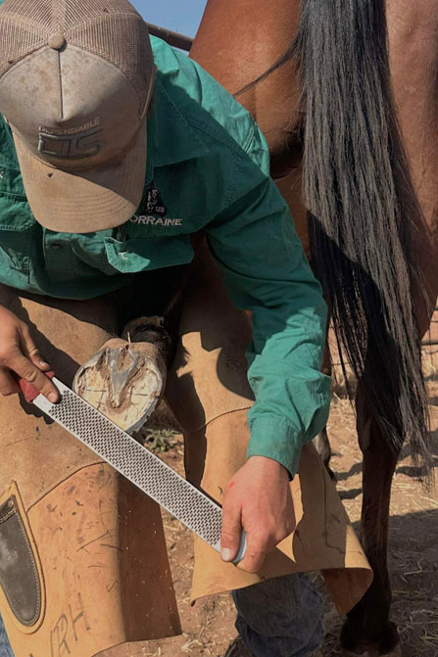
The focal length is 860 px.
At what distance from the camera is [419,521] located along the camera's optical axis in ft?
11.0

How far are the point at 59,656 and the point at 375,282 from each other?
1285mm

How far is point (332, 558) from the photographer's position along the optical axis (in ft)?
5.86

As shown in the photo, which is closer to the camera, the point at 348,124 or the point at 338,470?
the point at 348,124

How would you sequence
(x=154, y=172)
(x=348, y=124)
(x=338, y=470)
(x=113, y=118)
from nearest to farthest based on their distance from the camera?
(x=113, y=118) < (x=154, y=172) < (x=348, y=124) < (x=338, y=470)

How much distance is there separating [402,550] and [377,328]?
1047 millimetres

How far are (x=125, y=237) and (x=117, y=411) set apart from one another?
35 centimetres

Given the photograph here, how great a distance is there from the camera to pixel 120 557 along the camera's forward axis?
168cm

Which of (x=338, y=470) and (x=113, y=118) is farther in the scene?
(x=338, y=470)

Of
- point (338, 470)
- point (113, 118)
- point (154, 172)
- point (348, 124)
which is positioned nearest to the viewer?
point (113, 118)

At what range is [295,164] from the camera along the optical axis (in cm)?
267

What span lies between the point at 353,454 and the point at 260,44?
2.63 metres

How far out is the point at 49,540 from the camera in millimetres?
1662

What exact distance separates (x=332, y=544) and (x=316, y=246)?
35.8 inches

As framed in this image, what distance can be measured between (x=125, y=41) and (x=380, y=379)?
1310 millimetres

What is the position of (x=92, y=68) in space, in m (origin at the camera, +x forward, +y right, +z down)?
(1.32, -0.20, -0.41)

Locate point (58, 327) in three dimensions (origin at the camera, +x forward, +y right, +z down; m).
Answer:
(1.82, -0.34, 0.00)

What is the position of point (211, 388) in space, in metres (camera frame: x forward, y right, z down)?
(1.84, -0.02, 0.13)

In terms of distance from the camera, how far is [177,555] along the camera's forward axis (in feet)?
9.93

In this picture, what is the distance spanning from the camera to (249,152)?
1752mm

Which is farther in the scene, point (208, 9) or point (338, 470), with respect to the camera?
point (338, 470)

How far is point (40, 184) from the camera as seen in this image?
1433mm

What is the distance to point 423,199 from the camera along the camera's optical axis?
2464 mm
